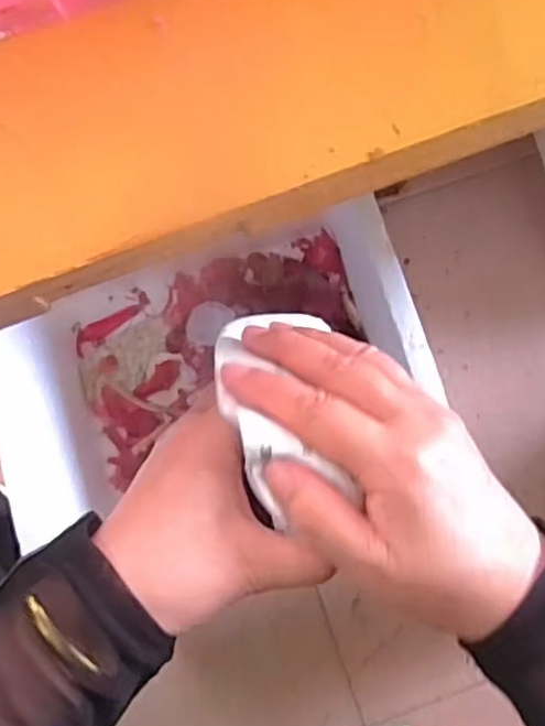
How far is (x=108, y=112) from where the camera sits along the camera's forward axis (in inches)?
11.19

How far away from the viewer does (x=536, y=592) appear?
0.884 ft

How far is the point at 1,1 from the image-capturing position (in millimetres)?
274

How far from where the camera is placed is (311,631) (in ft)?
2.415

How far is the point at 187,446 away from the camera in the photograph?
0.960 ft

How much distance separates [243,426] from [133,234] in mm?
88

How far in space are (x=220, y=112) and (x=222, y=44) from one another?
0.031 meters

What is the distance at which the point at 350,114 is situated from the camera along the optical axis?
27.9cm

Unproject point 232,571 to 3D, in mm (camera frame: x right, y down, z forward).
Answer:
(-15, 78, 277)

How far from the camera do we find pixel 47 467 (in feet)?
1.935

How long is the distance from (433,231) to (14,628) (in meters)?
0.627

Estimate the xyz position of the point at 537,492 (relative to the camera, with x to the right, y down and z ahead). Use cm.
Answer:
(27.5, 13.0, 72.2)

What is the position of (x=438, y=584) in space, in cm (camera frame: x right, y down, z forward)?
(6.2, 8.0, 26.3)

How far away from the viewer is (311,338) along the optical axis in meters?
0.303

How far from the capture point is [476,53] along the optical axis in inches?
11.18

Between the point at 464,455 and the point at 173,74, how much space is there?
19.7cm
